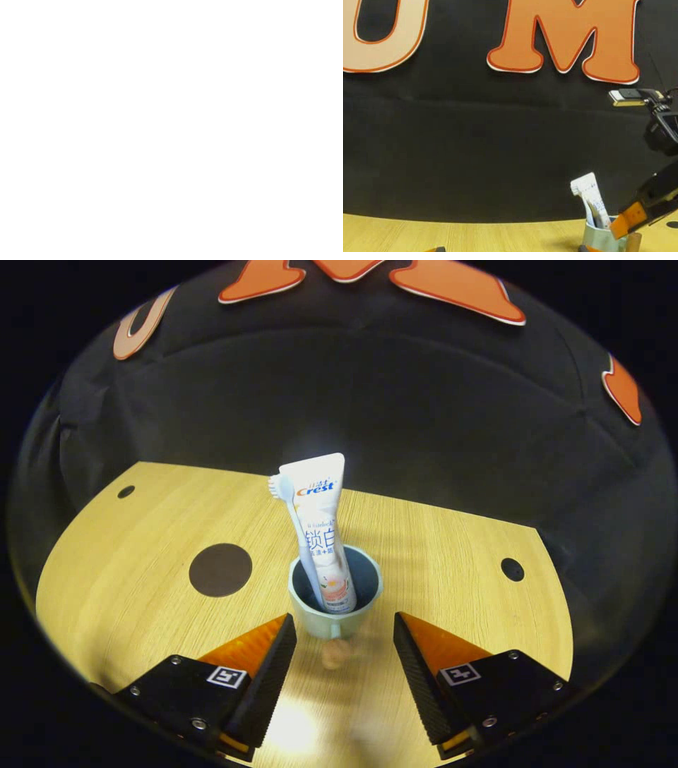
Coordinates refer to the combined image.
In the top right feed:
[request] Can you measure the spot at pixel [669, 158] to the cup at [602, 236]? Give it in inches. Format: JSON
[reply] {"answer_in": 16}
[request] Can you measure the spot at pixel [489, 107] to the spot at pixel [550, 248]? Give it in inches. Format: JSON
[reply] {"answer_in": 15}
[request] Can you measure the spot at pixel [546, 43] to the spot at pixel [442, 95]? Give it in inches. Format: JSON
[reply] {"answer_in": 10}
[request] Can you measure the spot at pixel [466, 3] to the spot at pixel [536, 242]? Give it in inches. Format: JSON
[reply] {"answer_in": 25}
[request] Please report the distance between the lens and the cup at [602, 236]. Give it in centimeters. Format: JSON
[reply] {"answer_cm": 40}
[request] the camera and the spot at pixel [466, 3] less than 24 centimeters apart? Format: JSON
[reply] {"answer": false}
